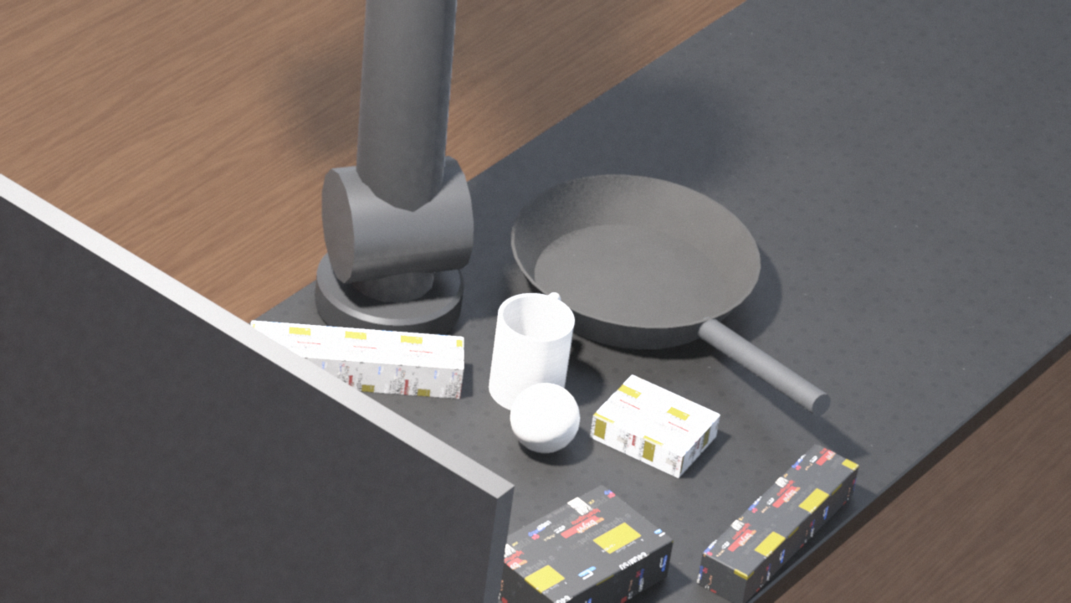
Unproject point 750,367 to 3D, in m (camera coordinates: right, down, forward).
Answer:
(0.198, 0.060, 3.236)

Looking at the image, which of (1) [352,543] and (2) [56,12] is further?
(2) [56,12]

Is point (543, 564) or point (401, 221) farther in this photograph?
point (401, 221)

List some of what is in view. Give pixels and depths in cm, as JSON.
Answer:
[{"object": "mug", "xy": [530, 346], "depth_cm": 317.7}, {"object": "pan", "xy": [648, 269], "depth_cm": 341.0}]

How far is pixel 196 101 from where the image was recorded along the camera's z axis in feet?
16.488

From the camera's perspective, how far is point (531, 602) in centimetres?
298.9

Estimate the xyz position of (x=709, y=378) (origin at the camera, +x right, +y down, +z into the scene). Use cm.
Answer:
(16.3, 7.1, 329.5)

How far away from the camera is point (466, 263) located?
10.708 ft

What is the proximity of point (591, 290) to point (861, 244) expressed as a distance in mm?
295

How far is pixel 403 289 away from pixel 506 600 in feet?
1.245

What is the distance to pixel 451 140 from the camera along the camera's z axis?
5.020 m

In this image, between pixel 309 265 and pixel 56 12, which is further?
pixel 56 12

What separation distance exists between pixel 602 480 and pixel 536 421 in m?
0.082

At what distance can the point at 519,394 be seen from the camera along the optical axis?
3212 millimetres

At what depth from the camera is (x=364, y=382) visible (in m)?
3.216

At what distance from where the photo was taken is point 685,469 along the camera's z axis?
318.4cm

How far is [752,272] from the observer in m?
3.366

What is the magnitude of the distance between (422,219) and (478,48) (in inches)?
79.27
